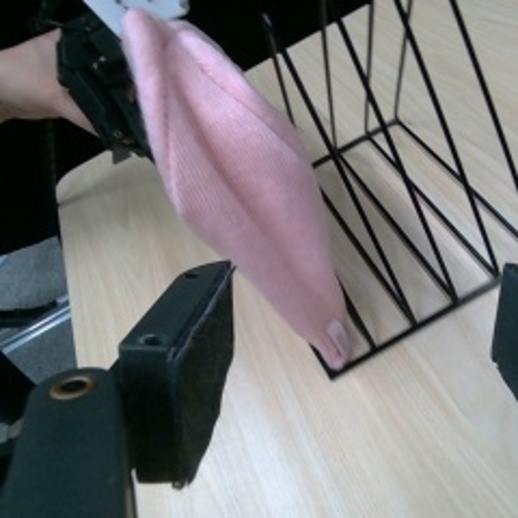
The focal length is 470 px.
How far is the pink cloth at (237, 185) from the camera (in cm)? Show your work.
Real size ~ 6.2 cm
Edges: (194, 227), (294, 132)
Size in pixels = sqrt((294 - 194)**2 + (227 - 132)**2) = 138 px
Distance from the camera = focal length * real size / size in pixels = 470 * 6.2 / 138 = 21.1 cm
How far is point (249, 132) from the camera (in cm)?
20.4
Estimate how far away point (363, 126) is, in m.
0.404
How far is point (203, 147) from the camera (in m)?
0.202
